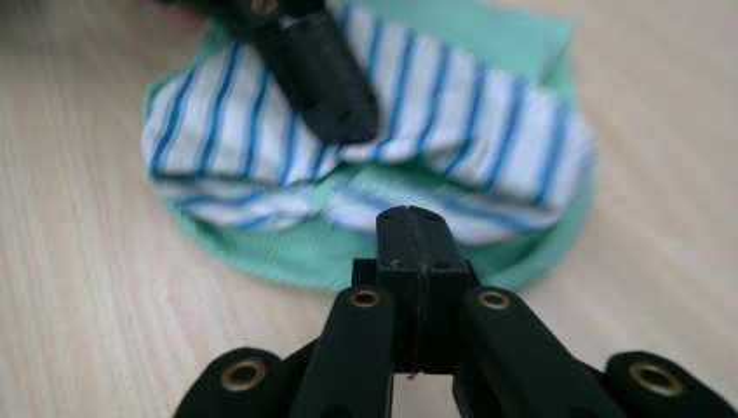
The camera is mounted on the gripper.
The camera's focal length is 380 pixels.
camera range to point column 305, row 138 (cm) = 14
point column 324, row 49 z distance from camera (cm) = 13
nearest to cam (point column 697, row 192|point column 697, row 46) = point column 697, row 192
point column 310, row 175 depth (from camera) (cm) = 14
